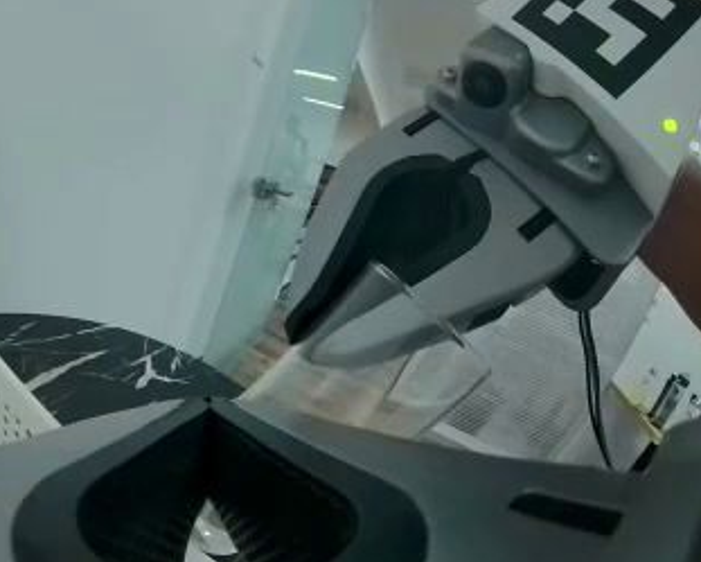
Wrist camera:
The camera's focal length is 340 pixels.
How far away from the viewer does the cup at (x=424, y=348) sit in centimeters? Round it. Spell it out.

Twelve centimetres.

Please determine how far apart the cup at (x=424, y=348) and the point at (x=327, y=278) are. (in centimeters) Round it. Spell it out.

Four centimetres.

Determine whether the point at (x=289, y=25) is positioned at a distance of less than 50 centimetres from the camera.

No.

Roughly how far is the point at (x=152, y=328) from the point at (x=318, y=296) in the actual scene in centimeters? Round it. Spell it out.

One hundred centimetres.

What depth does the camera see the point at (x=294, y=186) at in centimeters? Round it. Spell it out.

One hundred forty-four centimetres.

